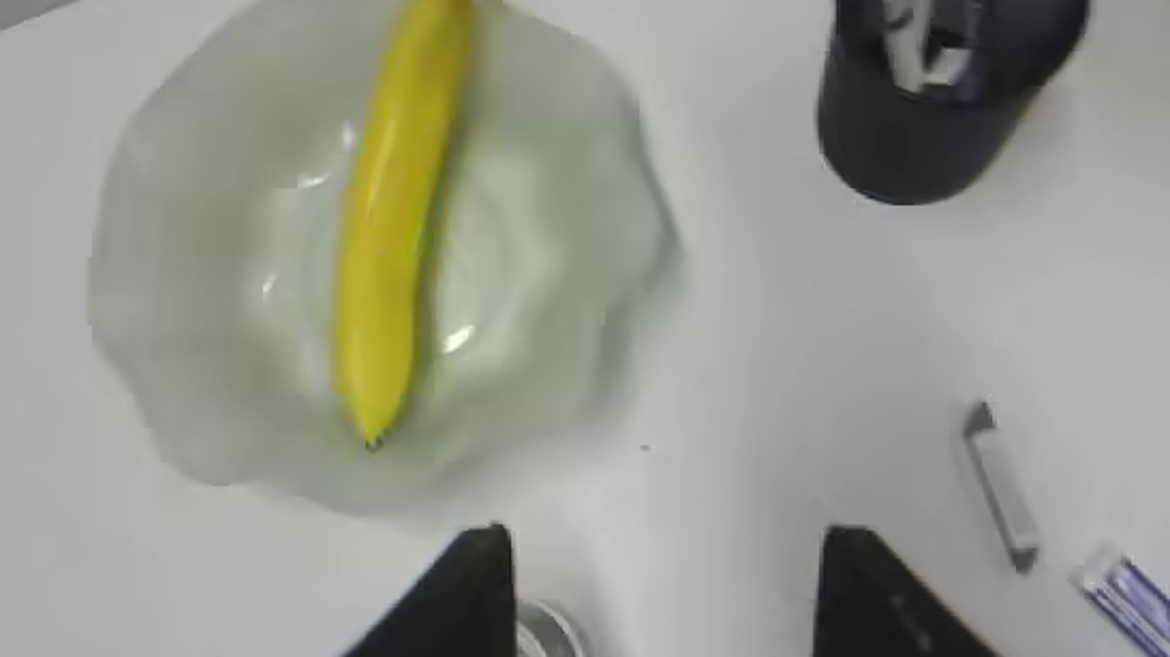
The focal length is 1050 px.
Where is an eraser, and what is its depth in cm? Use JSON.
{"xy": [1143, 610], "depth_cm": 38.9}
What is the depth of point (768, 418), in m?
0.420
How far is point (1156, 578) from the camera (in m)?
0.392
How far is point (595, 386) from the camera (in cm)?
42.9
